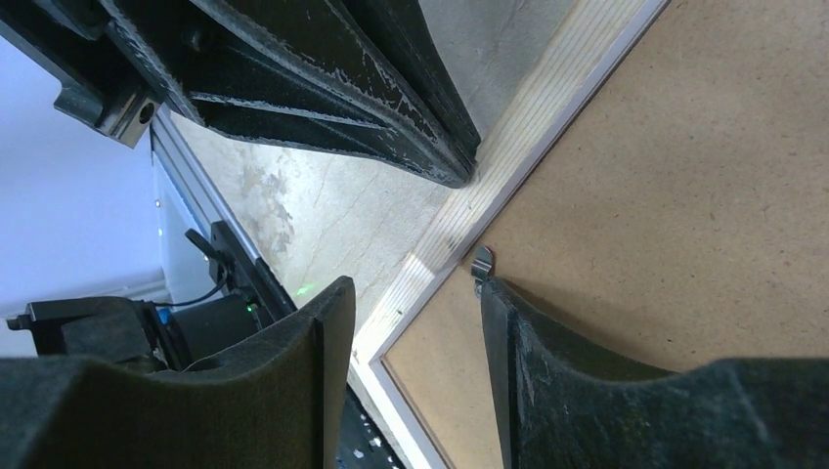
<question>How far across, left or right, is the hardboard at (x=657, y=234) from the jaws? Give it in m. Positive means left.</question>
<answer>-0.062</answer>
